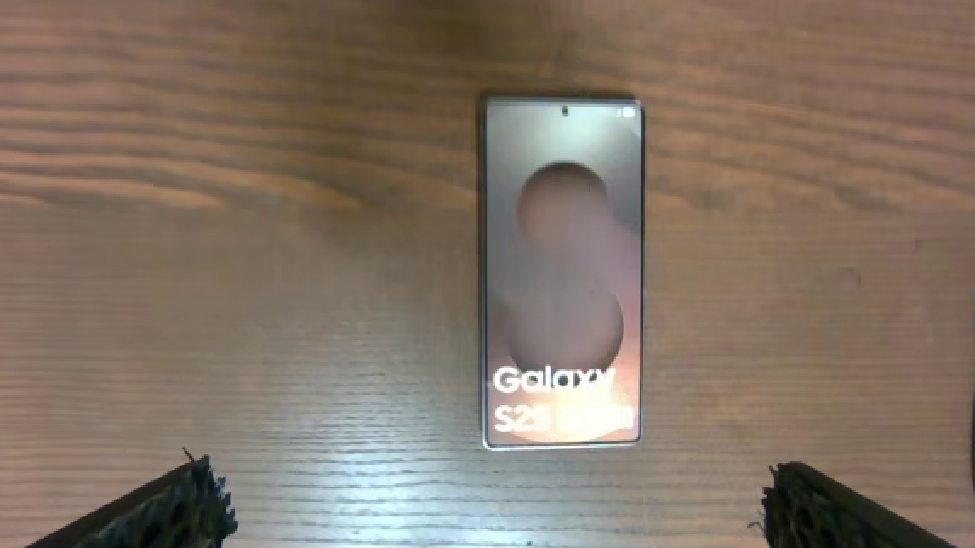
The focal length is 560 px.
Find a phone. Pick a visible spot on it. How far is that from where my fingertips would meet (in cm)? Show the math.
Where the fingertips would meet: pixel (478, 497), depth ≈ 9.5 cm
Phone: pixel (560, 154), depth ≈ 25.7 cm
Forward = object depth − fingertip depth = 25.7 − 9.5 = 16.2 cm
Right of the fingertips ≈ 3.7 cm
Down from the fingertips ≈ -10.3 cm
Straight-line distance = √(forward² + right² + down²) = √(16.2² + 3.7² + (-10.3)²) = 19.6 cm
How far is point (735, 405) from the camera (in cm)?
28.0
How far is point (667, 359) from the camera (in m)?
0.28
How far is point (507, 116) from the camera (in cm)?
25.5
